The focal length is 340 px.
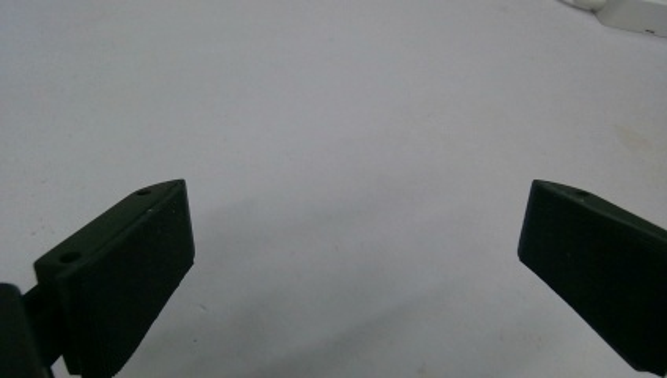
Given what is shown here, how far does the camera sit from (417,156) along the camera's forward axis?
170 mm

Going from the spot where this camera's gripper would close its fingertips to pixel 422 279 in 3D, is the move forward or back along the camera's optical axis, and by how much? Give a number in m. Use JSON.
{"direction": "forward", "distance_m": 0.024}

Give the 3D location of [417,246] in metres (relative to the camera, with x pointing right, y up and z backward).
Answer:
(0.035, -0.024, -0.143)

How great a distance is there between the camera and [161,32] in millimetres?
194

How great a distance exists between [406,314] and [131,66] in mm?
179

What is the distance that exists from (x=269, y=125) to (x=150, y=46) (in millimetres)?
86

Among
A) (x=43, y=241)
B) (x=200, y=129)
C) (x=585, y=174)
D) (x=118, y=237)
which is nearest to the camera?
(x=118, y=237)

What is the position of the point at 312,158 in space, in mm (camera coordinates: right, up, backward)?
(-10, 14, -160)

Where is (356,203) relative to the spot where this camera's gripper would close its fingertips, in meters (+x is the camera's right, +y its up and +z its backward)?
(0.000, -0.004, -0.038)

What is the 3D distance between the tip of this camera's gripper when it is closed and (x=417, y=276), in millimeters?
47

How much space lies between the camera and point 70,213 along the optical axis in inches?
5.09

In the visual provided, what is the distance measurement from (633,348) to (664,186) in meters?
0.175

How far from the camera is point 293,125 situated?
0.170 metres

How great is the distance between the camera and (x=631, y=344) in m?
0.067

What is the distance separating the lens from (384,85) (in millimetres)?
196

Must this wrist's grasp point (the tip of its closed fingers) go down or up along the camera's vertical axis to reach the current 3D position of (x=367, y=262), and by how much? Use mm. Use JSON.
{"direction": "down", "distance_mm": 27}

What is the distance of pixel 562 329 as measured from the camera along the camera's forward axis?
0.435 feet

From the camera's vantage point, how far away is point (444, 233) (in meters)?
0.148

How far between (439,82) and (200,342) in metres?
0.184

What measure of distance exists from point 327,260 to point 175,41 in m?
0.152

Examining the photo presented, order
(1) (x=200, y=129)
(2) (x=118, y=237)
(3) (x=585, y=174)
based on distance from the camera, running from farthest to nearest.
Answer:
(3) (x=585, y=174) > (1) (x=200, y=129) > (2) (x=118, y=237)

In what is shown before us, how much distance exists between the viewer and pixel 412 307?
128 mm

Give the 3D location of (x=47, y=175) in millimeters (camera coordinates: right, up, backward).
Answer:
(-115, 6, -136)

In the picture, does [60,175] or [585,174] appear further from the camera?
[585,174]

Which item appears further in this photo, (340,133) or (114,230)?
(340,133)

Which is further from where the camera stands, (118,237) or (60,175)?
(60,175)

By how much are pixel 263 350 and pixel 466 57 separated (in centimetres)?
21.2
